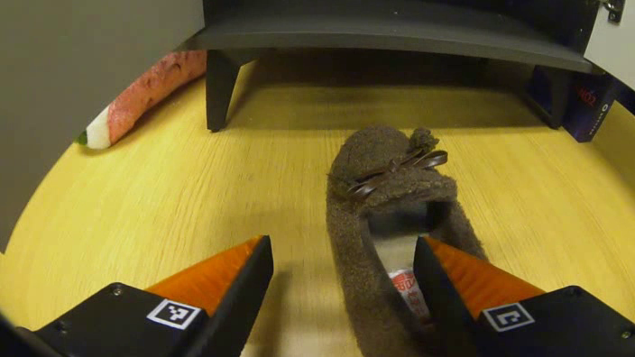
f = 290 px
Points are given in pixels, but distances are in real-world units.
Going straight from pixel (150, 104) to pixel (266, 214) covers 23 centimeters.
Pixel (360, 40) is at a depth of 21 centimeters.
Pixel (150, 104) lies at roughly 31 centimeters from the camera.
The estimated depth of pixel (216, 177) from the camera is 26 centimeters.
